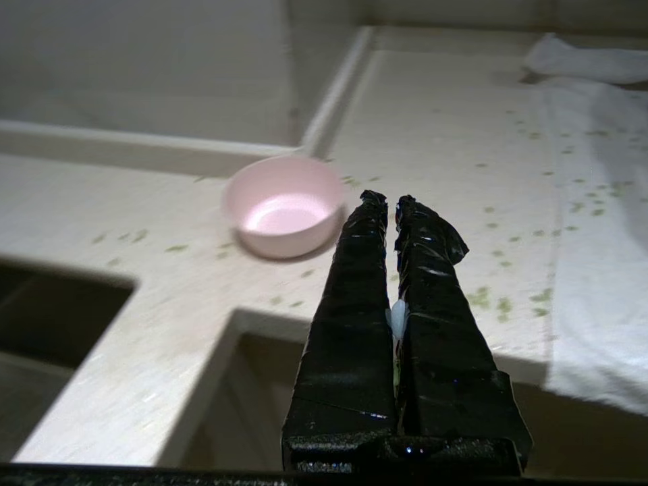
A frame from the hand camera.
Point (x=172, y=236) appears at a camera distance of 463 mm.
Point (x=86, y=68) appears at a camera distance of 485 mm.
Point (x=521, y=102) appears at a camera distance of 609 mm.
Point (x=599, y=365) appears at a camera distance of 326 mm.
Point (x=154, y=289) appears at a camera distance of 416 mm.
